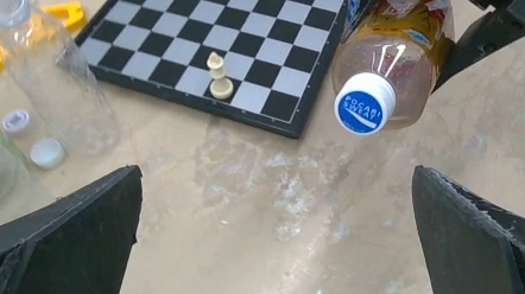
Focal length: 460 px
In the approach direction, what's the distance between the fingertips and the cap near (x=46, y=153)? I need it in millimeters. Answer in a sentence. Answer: Looking down the gripper's axis, the fingertips are behind the cap near (x=46, y=153) by 204 mm.
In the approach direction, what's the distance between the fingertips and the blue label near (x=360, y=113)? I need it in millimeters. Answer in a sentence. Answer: Looking down the gripper's axis, the fingertips are behind the blue label near (x=360, y=113) by 76 mm.
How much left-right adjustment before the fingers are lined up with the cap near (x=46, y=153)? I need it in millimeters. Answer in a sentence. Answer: Laterally, the cap near (x=46, y=153) lies away from the gripper tips by 261 mm left.
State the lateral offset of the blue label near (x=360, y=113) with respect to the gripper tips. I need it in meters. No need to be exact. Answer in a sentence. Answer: The left-right offset of the blue label near (x=360, y=113) with respect to the end effector is 0.04 m right.
